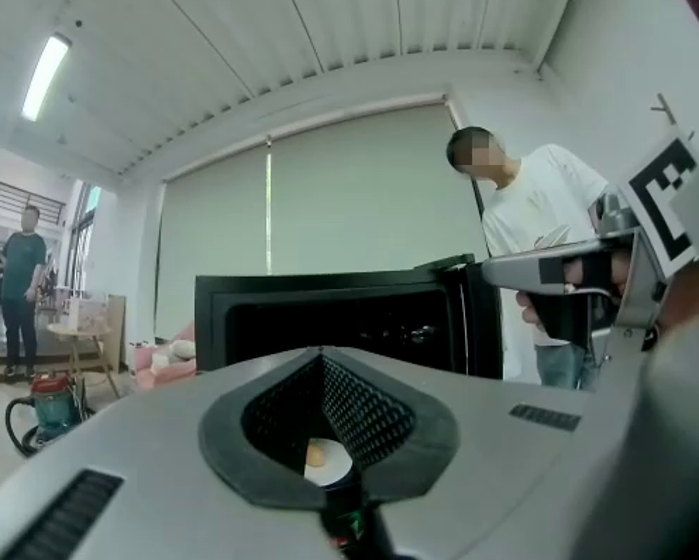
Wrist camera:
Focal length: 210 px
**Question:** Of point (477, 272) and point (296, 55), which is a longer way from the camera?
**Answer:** Point (296, 55)

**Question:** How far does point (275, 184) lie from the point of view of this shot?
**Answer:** 5.6 feet

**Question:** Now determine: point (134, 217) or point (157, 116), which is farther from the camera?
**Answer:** Point (134, 217)

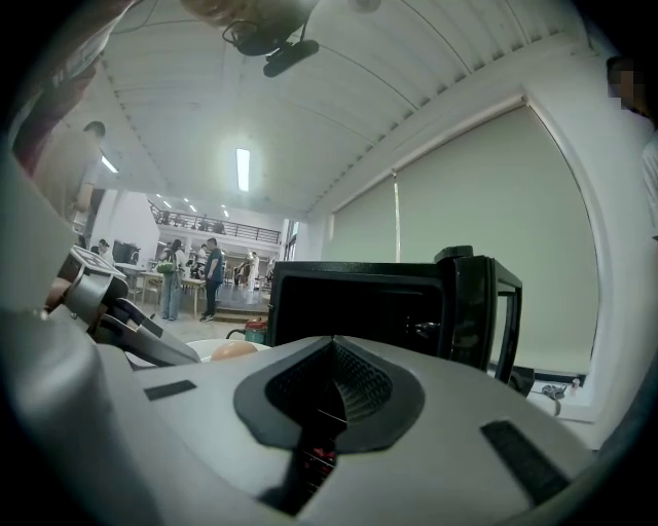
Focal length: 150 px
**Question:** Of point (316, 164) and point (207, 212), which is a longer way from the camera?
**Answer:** Point (207, 212)

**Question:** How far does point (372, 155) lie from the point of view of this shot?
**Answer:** 6.2 feet

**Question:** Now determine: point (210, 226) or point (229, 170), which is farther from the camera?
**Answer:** Point (210, 226)

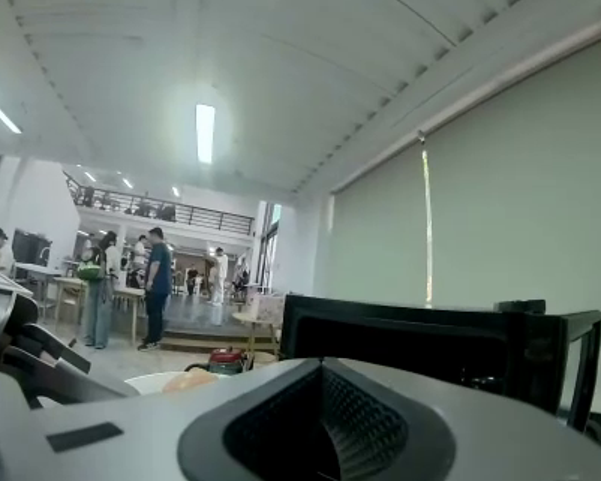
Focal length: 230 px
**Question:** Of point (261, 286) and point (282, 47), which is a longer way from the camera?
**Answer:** Point (261, 286)

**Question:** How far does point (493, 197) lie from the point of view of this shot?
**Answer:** 3.9 feet

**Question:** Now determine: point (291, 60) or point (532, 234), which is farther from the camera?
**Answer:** Point (291, 60)

